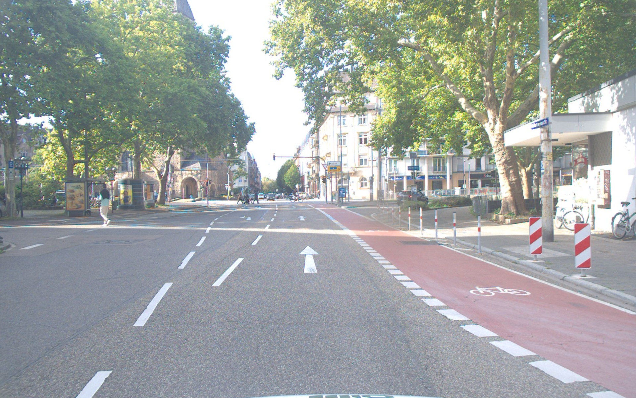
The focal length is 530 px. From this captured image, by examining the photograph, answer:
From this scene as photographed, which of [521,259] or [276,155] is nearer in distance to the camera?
[521,259]

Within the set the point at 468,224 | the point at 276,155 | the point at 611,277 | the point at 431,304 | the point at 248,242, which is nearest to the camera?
the point at 431,304

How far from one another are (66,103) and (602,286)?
102 ft

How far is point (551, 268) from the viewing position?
34.5 ft

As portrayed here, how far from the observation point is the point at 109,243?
627 inches

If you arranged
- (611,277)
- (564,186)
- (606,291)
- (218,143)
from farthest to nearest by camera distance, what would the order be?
(218,143) → (564,186) → (611,277) → (606,291)

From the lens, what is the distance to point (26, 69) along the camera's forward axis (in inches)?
1124

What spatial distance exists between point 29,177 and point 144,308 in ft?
179

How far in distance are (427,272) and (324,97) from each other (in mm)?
18773

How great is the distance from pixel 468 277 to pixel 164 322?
5.60 m

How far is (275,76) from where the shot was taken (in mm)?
26630

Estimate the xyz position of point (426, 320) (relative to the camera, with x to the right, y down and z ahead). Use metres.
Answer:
(1.24, 1.43, 6.42)

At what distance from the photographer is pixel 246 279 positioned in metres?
9.22

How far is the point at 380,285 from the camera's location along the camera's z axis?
28.5 ft

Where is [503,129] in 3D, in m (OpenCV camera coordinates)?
(7.50, -2.62, 22.31)

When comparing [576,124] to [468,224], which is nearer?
[576,124]

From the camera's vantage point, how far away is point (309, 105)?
89.9ft

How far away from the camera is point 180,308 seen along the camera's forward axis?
6.90 meters

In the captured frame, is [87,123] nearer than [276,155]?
Yes

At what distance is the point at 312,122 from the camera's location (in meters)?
29.4

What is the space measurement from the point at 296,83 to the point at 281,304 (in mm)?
19944

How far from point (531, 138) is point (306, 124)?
1341 cm

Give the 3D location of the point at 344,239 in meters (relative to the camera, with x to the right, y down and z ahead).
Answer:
(0.69, 1.32, 16.87)
